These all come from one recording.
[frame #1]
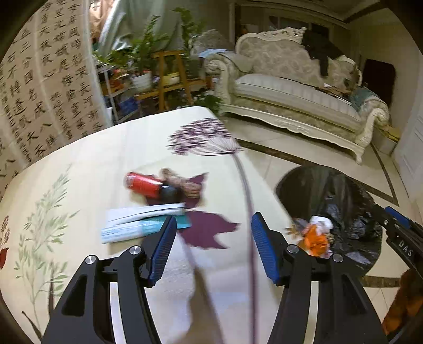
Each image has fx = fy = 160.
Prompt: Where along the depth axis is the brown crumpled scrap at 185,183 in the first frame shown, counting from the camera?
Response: 7.0 inches.

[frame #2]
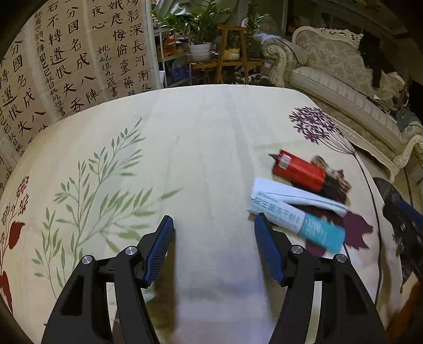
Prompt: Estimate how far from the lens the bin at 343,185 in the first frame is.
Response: 11.9 inches.

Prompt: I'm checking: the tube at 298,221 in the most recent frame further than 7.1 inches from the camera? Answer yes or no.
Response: No.

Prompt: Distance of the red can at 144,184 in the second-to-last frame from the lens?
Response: 6.8 inches.

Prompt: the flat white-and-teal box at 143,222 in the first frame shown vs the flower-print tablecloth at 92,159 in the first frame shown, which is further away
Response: The flower-print tablecloth.

